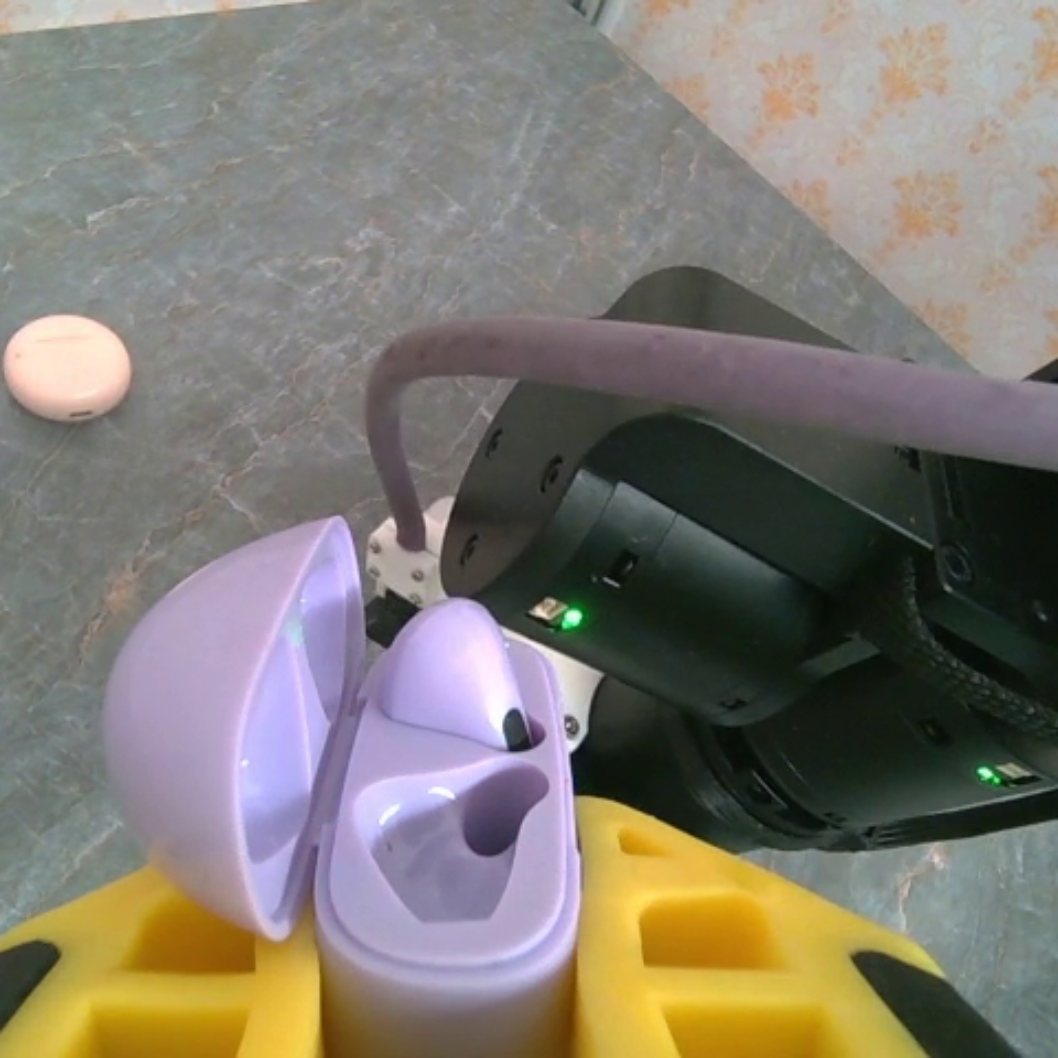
**Question:** Was the camera aimed too far right to have the lid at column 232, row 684 centred?
A. no
B. yes
**Answer:** B

**Question:** Is the pixel column number of the lavender charging case at column 270, row 783 lower than that of the image's centre column?
A. no
B. yes
**Answer:** B

**Question:** Which half of a mirrored copy of this photo contains the lid, left or right?
A. left
B. right
**Answer:** B

**Question:** If the lavender charging case at column 270, row 783 were pushed directly away from the centre of the photo, which way would it move in the image, left or right?
A. left
B. right
**Answer:** A

